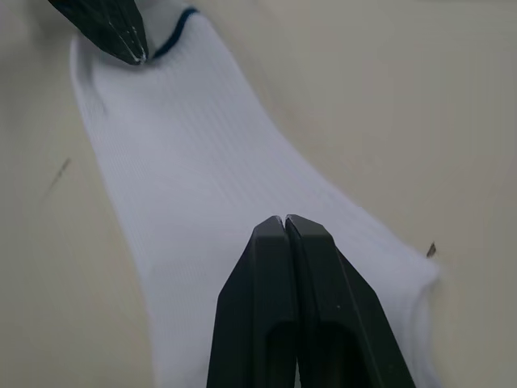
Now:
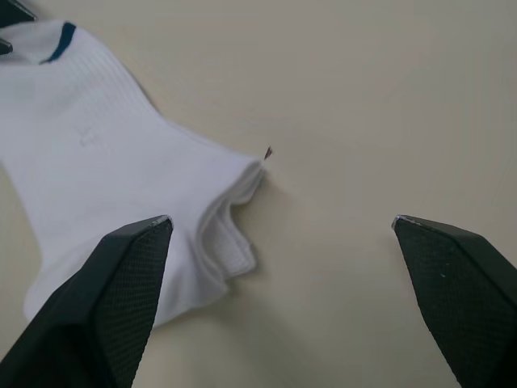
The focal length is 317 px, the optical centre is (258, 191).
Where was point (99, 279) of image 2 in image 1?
on the gripper
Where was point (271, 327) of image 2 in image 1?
out of view
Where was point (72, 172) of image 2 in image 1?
[176, 188]
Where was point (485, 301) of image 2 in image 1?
on the gripper
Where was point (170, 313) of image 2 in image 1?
out of view
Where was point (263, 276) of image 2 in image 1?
out of view
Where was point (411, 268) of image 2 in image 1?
on the gripper
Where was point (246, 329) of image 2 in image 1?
out of view
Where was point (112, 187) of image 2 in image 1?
[226, 227]
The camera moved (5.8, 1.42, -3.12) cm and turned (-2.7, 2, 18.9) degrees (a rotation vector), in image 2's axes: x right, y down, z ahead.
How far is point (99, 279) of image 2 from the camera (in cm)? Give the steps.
Same point in image 1: it moves with the camera, so can't triangulate
Depth ~ 6.1 cm
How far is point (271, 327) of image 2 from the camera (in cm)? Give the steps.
Same point in image 1: out of view, so can't triangulate
Depth ~ 11.6 cm
